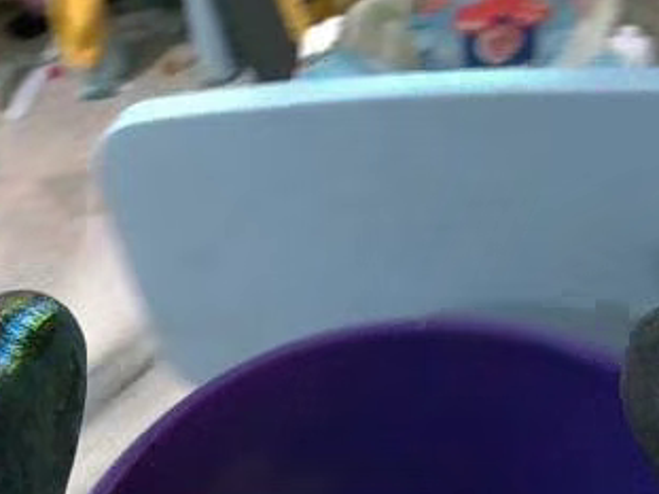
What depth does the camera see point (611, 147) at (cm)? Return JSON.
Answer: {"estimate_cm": 39.9}
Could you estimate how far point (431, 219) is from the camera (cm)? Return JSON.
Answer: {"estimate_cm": 43.2}
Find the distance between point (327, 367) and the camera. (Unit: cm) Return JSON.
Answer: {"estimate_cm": 36.4}
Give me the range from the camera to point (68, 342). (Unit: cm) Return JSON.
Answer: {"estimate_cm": 9.7}
